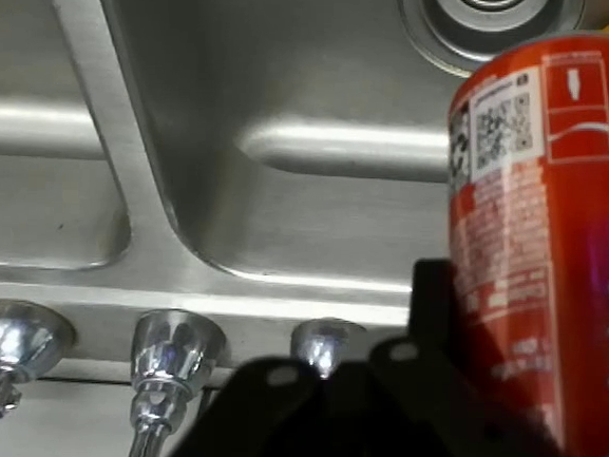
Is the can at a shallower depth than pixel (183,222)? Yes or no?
yes
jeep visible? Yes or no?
no
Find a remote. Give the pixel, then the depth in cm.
no remote in view
